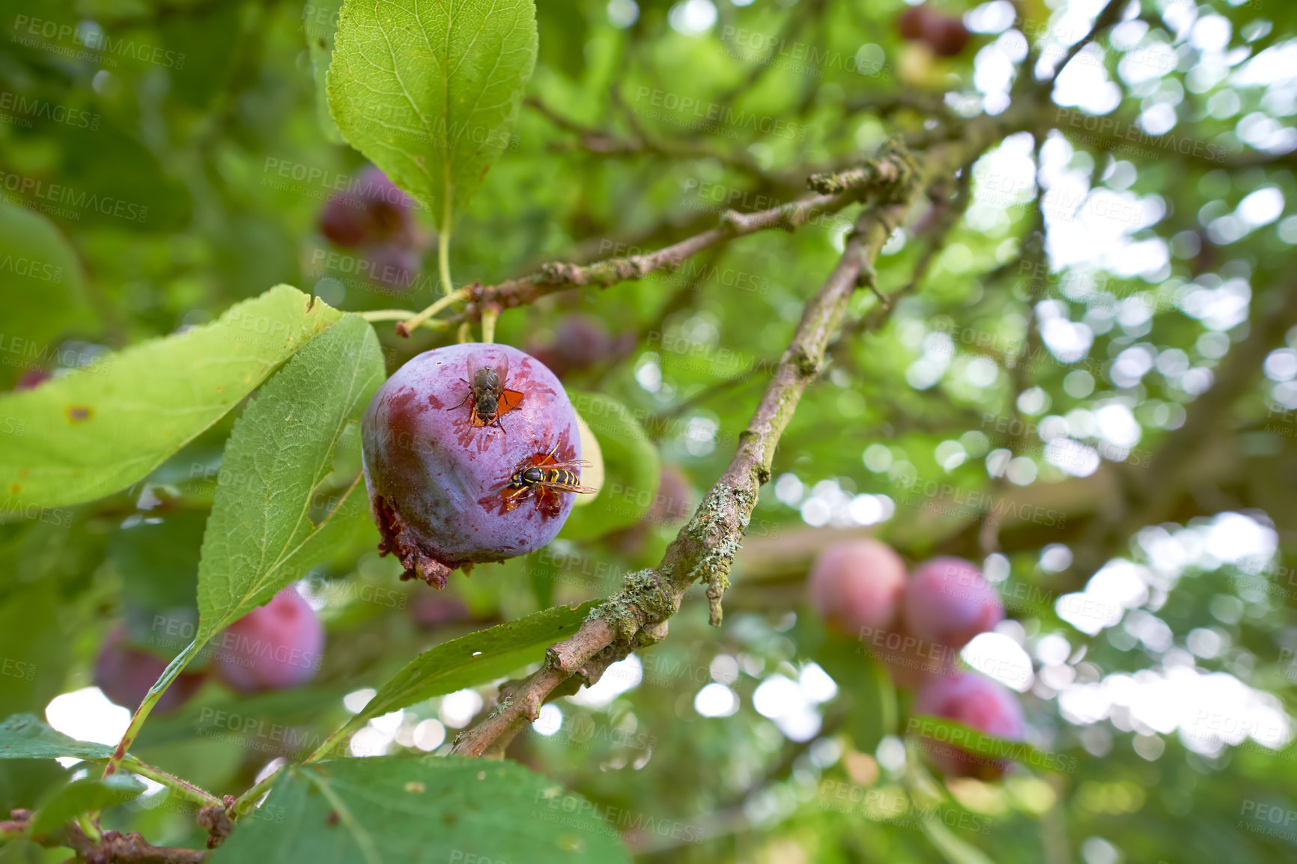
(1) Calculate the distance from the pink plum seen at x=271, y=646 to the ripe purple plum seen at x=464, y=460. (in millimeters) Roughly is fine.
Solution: 239 millimetres
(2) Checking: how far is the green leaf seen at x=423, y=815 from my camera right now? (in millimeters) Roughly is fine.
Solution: 142 millimetres
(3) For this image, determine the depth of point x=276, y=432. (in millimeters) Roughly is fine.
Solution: 174 millimetres
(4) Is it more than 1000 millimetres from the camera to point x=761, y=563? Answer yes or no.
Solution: no
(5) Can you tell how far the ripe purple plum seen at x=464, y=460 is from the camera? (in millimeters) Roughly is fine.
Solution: 167 millimetres
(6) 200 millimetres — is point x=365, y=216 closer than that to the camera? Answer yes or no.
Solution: no
